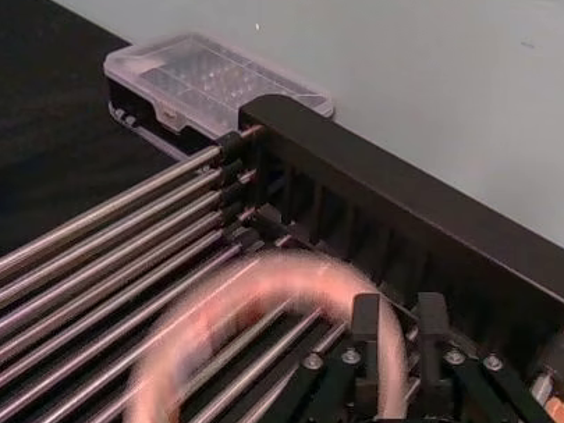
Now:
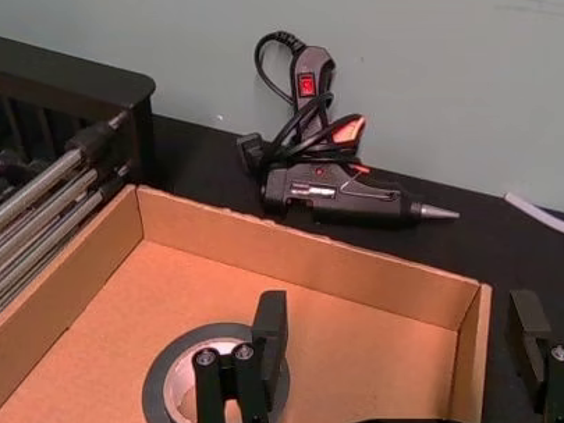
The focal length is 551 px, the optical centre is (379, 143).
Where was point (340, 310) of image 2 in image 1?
out of view
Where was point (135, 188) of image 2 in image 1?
[557, 402]
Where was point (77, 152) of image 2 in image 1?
[546, 380]
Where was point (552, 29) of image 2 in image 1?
out of view
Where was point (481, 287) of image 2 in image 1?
out of view
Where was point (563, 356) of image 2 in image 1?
on the gripper
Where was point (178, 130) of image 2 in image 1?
hidden
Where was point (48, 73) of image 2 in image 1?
[486, 239]
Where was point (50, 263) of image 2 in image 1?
out of view
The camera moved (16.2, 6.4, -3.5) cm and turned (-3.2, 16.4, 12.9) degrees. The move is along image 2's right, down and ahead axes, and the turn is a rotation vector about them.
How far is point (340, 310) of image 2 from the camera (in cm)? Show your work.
Match in image 1: out of view, so can't triangulate
Depth by eye ≈ 29.6 cm
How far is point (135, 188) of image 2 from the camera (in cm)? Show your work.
Match in image 1: (557, 402)
Lens distortion: small
With the camera's turn undone = (557, 402) rotated by (3.2, -16.4, -12.9) degrees = (438, 326)
Shift in x = 438 - 135 = 303 px
Pixels from centre = 438 - 379 = 59 px
Depth = (focal length * move right - pixels from centre * move ahead) / shift = (551 * 16.2 - 59 * (-3.5)) / 303 = (8926.2 - (-206.5)) / 303 = 9132.7 / 303 = 30.1 cm
